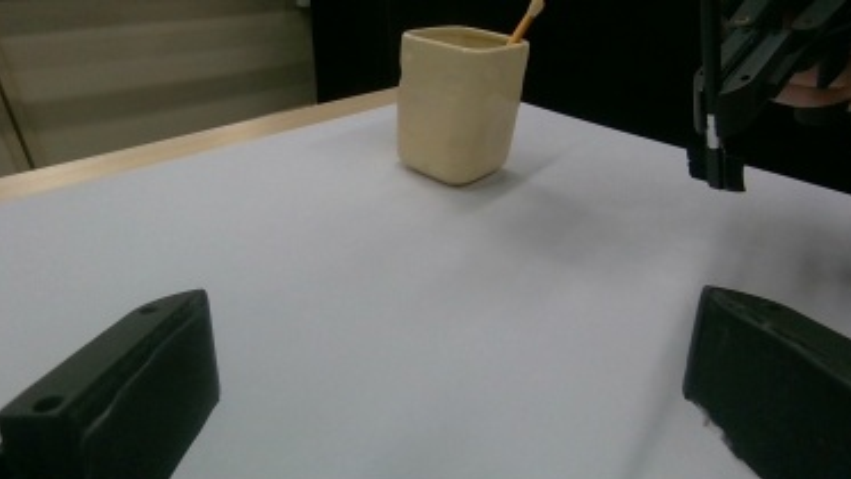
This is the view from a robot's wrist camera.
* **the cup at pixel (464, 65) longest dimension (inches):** 5.4
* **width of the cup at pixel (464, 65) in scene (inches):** 3.8
